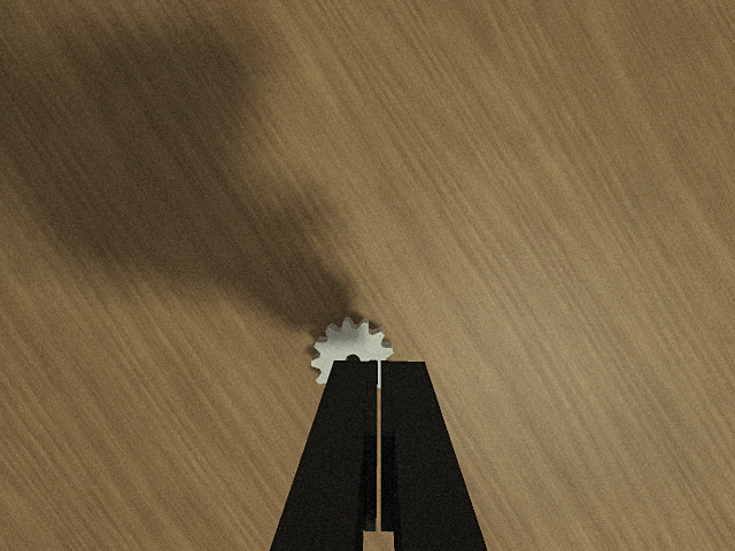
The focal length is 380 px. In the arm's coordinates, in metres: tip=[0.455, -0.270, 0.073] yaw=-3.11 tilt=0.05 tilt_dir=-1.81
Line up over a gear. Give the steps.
Gear: at (350, 344)
Spot straight below the gripper: (377, 352)
Error right in the picture ≈ -0.011 m
Error up in the picture ≈ 0.003 m
Picture right, in the arm's axes = (cos(yaw), sin(yaw)) = (cos(-3.11), sin(-3.11)) = (-1.000, -0.032)
Picture up, in the arm's axes = (-sin(yaw), cos(yaw)) = (0.032, -1.000)
Move = error right × picture right + error up × picture up = -0.011 × (-1.000, -0.032) + 0.003 × (0.032, -1.000) = (0.011, -0.003) m
Target = tip + move = (0.455, -0.270) + (0.011, -0.003) = (0.466, -0.273) m
Length of the move = √(0.011² + (-0.003)²) = 0.011 m
Lined up before moving (within 0.02 m)? 0.011 < 0.02, so yes
